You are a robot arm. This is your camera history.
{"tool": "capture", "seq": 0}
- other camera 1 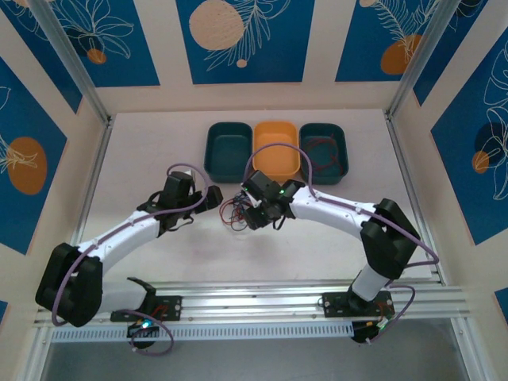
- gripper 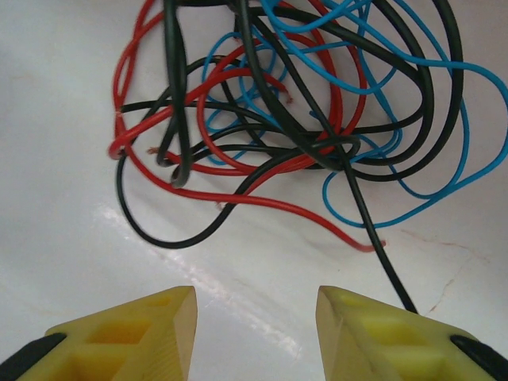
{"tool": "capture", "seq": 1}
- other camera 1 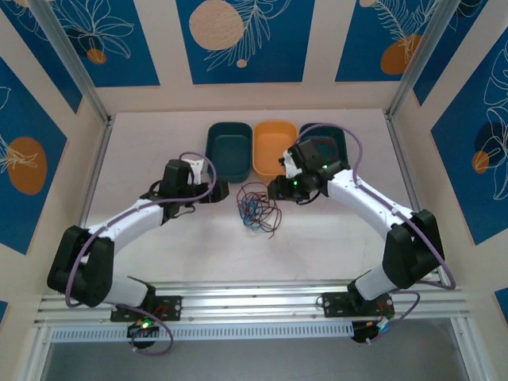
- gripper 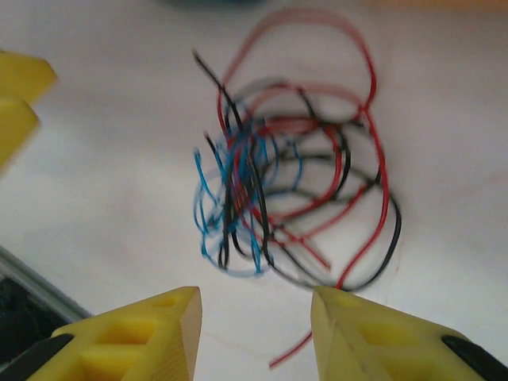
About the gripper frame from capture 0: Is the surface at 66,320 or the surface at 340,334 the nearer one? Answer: the surface at 340,334
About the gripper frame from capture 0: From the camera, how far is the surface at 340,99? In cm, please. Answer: ~14.9 centimetres
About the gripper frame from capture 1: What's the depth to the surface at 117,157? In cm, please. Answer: ~31.7 centimetres
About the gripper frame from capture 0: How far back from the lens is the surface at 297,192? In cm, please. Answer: ~16.1 centimetres
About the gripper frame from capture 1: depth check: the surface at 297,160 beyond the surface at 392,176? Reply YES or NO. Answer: YES
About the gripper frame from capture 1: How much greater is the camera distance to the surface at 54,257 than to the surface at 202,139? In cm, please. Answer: ~14.1 centimetres
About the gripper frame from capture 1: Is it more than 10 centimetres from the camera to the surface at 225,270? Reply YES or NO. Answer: YES
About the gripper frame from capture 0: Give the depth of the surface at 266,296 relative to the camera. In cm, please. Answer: ~16.8 centimetres
